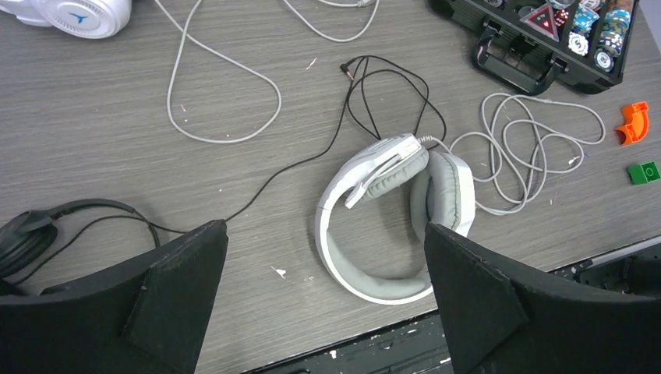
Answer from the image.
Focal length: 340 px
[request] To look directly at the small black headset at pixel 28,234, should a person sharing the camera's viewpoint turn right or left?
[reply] left
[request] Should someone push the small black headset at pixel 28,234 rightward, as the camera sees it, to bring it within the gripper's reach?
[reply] yes
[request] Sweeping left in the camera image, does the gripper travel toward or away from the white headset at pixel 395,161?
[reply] away from
